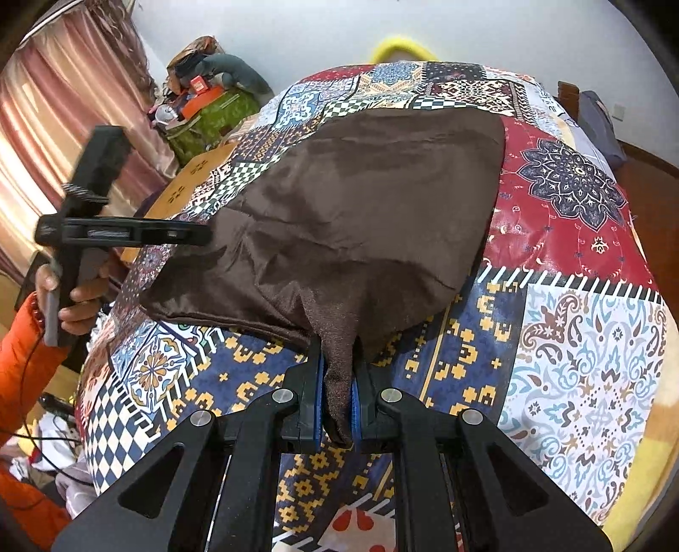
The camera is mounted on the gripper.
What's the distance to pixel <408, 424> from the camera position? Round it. 6 centimetres, roughly.
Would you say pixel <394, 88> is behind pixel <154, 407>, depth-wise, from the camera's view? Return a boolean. true
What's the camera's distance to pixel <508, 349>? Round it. 12 centimetres, roughly.
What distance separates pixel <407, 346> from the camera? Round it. 14 centimetres from the camera.
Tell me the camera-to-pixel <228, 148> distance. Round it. 75 centimetres.
